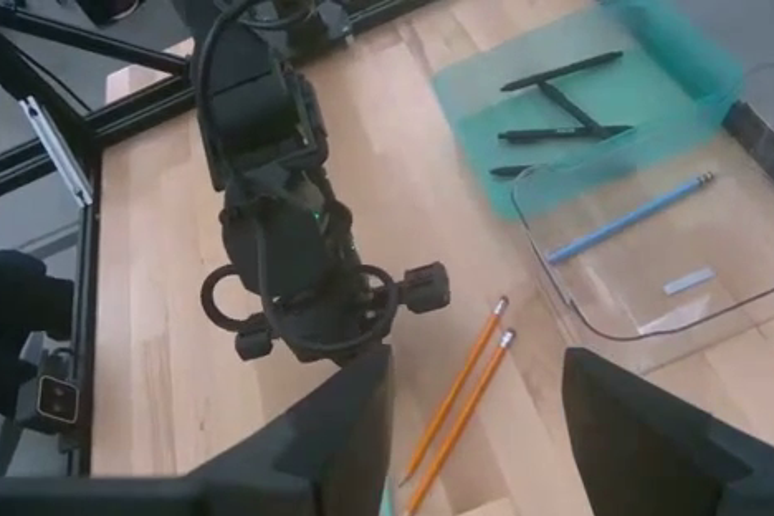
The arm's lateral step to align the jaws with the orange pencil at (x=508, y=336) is 65 millimeters to the right.
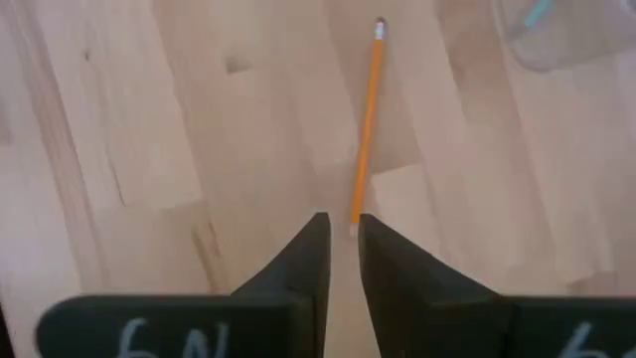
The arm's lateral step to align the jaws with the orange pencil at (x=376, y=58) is 40 millimeters to the right.
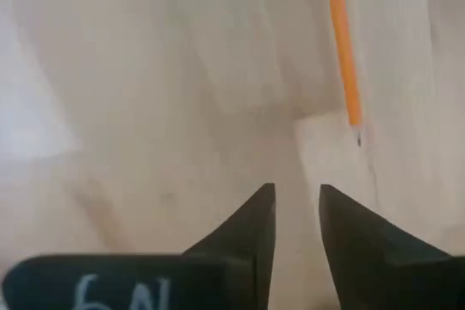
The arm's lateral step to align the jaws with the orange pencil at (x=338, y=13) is 26 millimeters to the right.
